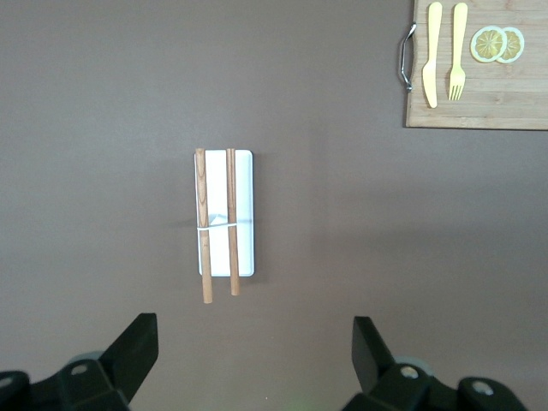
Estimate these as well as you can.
the surface at (x=87, y=381) camera distance:
0.10 metres.
spatial distance the surface at (x=169, y=234) to the surface at (x=411, y=188):
0.47 metres.
the surface at (x=411, y=188) depth (from camera):
0.62 metres.
the surface at (x=144, y=262) depth (from camera):
0.64 metres.
the surface at (x=191, y=205) distance to camera:
0.63 metres.
range to the surface at (x=169, y=234):
0.63 metres.
sensor-to-surface at (x=378, y=140) distance:
0.61 metres.
